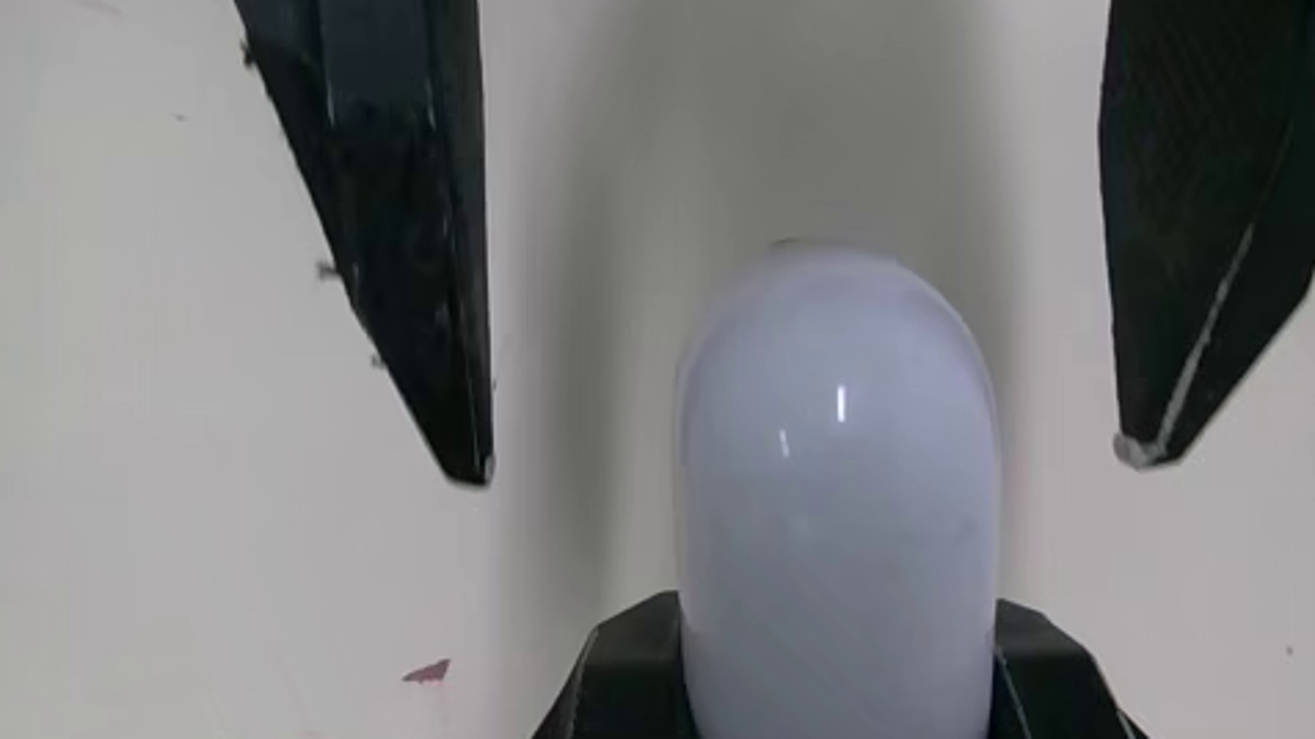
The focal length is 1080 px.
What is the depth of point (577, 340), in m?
0.173
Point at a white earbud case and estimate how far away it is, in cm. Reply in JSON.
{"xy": [833, 483], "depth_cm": 6.5}
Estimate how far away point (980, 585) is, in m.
0.070
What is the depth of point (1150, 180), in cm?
8.5
